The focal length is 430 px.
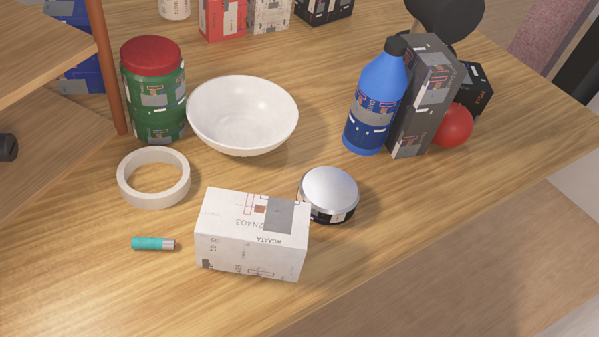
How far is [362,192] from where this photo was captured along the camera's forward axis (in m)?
0.64

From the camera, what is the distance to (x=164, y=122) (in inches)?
23.67

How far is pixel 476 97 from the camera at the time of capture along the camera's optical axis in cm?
73.3

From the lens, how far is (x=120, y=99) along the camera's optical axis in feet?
1.96

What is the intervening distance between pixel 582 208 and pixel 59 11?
6.107 ft

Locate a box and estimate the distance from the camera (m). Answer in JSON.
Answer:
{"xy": [424, 94], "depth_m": 0.591}

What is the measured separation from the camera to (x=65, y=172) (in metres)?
0.57

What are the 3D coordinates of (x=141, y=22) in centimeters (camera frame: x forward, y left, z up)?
(84.1, 31.0, 28.6)

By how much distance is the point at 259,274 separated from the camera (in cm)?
51.6

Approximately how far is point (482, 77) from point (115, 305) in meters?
0.67

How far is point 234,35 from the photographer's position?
0.85 meters

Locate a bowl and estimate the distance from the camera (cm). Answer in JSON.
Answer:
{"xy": [241, 114], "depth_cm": 70.0}

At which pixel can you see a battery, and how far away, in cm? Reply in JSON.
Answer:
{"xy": [153, 243], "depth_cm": 51.5}

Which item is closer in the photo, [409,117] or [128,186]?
[128,186]

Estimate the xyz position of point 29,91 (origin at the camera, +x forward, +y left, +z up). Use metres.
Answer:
(0.467, 0.293, 0.083)

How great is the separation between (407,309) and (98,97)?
3.465ft

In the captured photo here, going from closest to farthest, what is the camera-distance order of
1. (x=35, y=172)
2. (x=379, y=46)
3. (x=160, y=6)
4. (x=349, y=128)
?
(x=35, y=172) → (x=349, y=128) → (x=160, y=6) → (x=379, y=46)

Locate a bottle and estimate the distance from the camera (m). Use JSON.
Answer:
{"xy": [376, 99], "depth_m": 0.602}

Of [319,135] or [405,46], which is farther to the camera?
[319,135]

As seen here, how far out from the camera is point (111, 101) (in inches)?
23.22

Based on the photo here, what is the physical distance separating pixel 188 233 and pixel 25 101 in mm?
336
